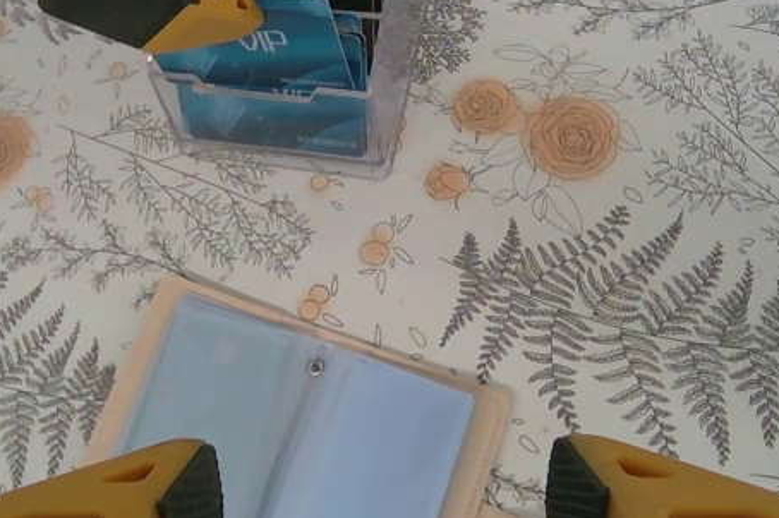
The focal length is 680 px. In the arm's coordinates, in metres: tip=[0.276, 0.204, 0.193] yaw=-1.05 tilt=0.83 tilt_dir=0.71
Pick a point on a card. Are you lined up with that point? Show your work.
Card: pixel (294, 55)
Going straight down, the gripper lands at: (479, 471)
Error right in the picture ≈ -0.062 m
Error up in the picture ≈ 0.160 m
Picture right, in the arm's axes = (cos(yaw), sin(yaw)) = (cos(-1.05), sin(-1.05)) = (0.498, -0.867)
Picture up, in the arm's axes = (-sin(yaw), cos(yaw)) = (0.867, 0.498)
Move = error right * picture right + error up * picture up = -0.062 * (0.498, -0.867) + 0.160 * (0.867, 0.498) = (0.108, 0.133) m
Target = tip + move = (0.276, 0.204) + (0.108, 0.133) = (0.384, 0.337) m
Distance to move = sqrt(0.108^2 + 0.133^2) = 0.171 m
Lined up (within 0.02 m)? 0.171 >= 0.02, so no
